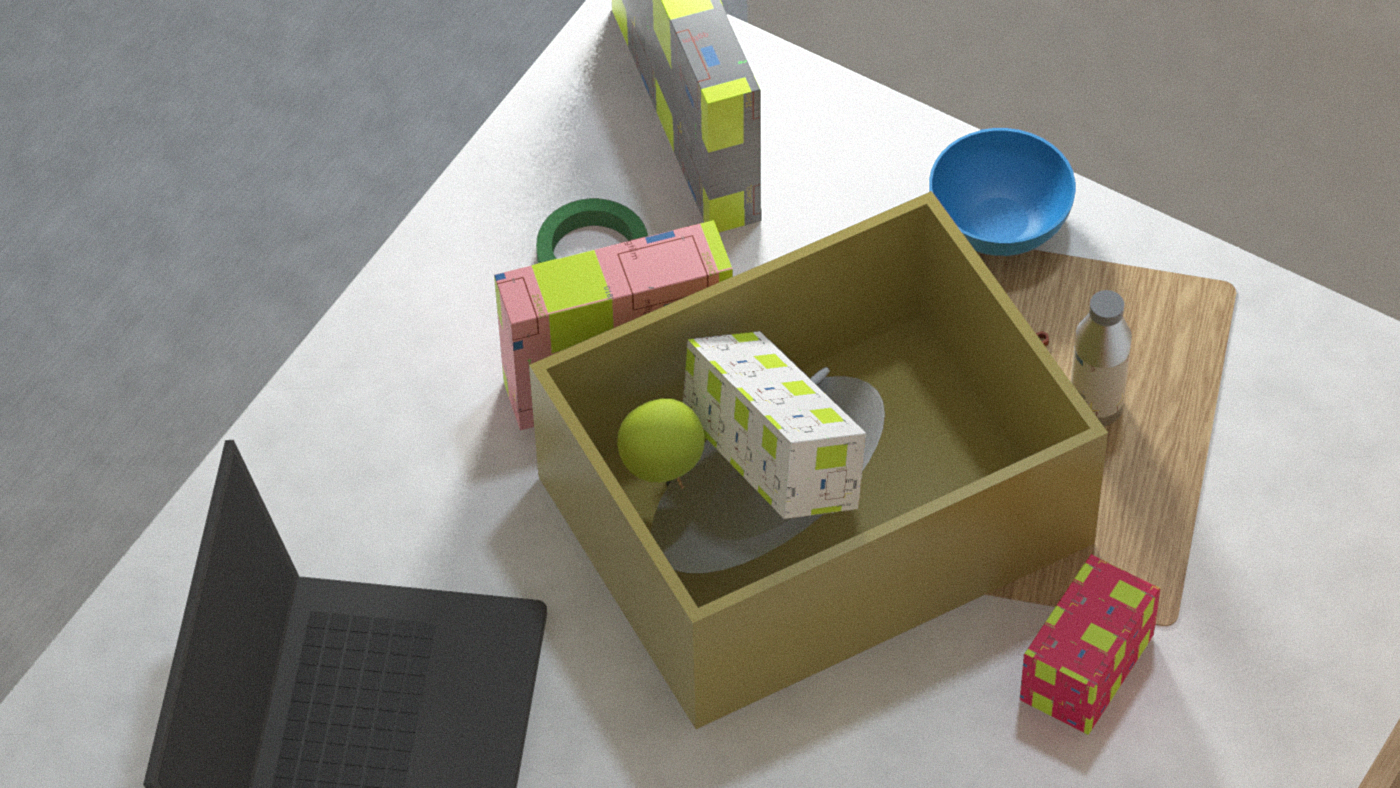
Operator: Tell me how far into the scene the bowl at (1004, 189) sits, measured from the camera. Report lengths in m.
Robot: around 3.79 metres
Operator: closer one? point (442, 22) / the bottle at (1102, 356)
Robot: the bottle at (1102, 356)
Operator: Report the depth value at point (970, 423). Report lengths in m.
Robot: around 3.64 metres
